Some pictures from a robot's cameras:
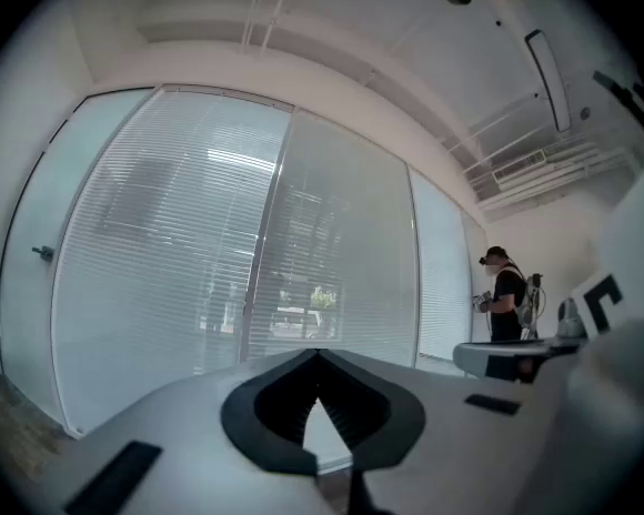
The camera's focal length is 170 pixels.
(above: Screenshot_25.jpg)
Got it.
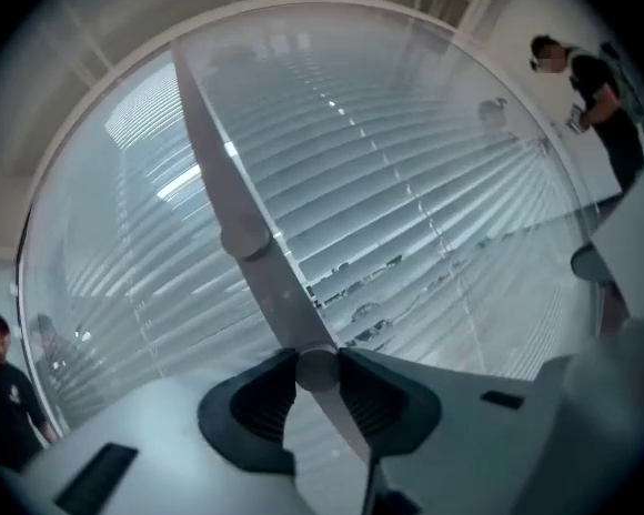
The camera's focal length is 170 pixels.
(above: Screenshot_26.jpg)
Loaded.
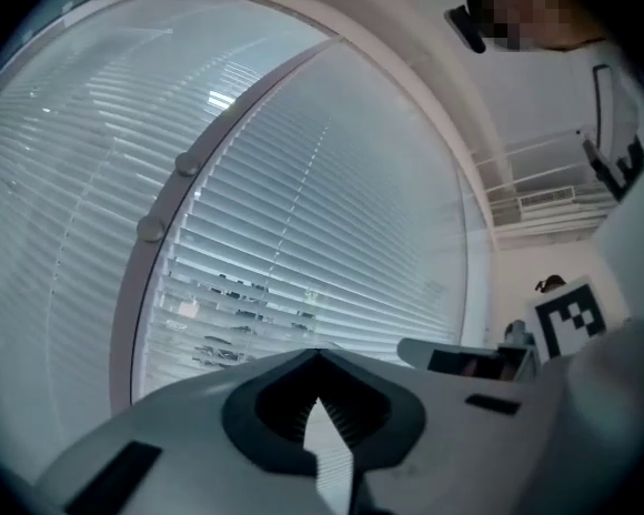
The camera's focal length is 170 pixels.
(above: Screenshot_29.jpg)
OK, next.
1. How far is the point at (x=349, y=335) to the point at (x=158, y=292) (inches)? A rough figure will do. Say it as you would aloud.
Twelve inches.
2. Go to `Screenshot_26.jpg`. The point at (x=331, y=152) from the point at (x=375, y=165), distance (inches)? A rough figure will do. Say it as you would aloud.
Two inches.
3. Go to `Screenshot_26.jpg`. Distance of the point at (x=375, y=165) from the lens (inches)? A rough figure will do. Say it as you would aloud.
Six inches.
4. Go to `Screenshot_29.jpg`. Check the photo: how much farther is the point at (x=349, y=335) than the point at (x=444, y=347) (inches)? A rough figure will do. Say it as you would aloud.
Five inches.
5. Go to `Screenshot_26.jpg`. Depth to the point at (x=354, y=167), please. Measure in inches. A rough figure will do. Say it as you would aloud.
Six inches.
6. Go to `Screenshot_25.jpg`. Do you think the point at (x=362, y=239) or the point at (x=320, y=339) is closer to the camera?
The point at (x=320, y=339).
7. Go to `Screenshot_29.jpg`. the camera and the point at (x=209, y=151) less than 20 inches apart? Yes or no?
Yes.
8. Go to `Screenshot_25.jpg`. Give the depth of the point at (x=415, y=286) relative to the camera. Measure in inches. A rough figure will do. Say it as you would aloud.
Forty-eight inches.
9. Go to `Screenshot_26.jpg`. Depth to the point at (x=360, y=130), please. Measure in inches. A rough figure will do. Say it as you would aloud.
Six inches.
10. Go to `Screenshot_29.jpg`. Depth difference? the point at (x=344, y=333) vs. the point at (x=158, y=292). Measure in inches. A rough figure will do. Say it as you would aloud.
Five inches.
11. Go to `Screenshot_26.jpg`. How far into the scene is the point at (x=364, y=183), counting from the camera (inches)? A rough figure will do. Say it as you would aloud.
Six inches.
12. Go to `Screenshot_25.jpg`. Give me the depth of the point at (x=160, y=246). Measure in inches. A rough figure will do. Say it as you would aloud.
Twenty-three inches.
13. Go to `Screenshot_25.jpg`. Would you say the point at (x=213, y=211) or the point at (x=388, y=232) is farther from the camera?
The point at (x=388, y=232).
